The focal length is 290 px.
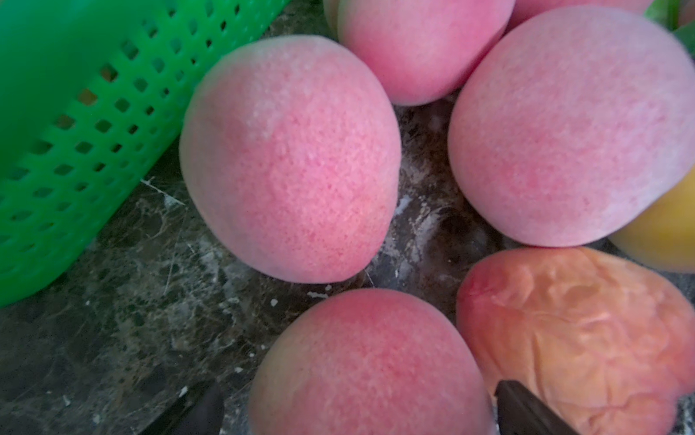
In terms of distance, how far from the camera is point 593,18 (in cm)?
8.8

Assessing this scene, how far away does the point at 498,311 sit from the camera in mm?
105

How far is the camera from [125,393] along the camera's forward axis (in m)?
0.13

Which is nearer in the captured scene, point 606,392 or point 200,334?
point 606,392

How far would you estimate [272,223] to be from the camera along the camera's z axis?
0.08m

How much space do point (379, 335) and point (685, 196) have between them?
0.13 meters

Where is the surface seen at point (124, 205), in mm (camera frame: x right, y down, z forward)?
(-100, -5, 135)

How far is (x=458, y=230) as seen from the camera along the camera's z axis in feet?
0.50

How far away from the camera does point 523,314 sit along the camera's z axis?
0.10m

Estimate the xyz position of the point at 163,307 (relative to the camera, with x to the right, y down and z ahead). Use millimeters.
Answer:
(-82, 38, 132)

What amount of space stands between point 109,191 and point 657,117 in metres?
0.18

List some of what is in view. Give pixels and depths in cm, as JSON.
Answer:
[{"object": "pink fuzzy peach", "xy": [371, 384], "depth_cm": 7.3}]

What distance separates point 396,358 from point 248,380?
0.287ft

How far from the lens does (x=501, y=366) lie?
100mm

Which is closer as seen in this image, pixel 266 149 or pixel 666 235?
pixel 266 149

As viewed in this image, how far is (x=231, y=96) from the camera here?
0.08m

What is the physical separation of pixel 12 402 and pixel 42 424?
0.56 inches

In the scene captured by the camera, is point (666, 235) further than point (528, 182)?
Yes
